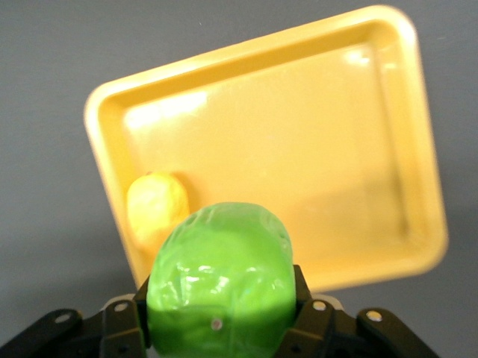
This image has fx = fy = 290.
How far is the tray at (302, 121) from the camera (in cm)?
29.6
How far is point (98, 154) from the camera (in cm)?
28.8
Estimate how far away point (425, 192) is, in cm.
28.1
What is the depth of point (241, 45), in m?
0.28
